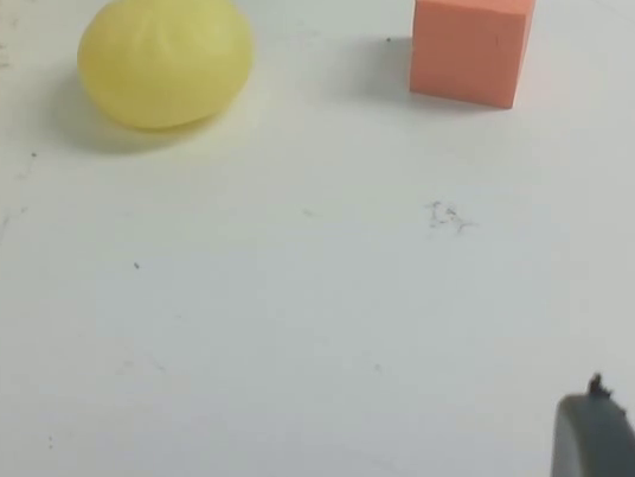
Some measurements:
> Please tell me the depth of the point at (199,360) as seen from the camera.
about 0.270 metres
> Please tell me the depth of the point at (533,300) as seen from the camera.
about 0.283 metres
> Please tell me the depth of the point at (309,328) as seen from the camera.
about 0.277 metres
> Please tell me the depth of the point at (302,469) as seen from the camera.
about 0.247 metres
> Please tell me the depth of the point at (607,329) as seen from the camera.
about 0.276 metres
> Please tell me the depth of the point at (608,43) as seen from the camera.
about 0.366 metres
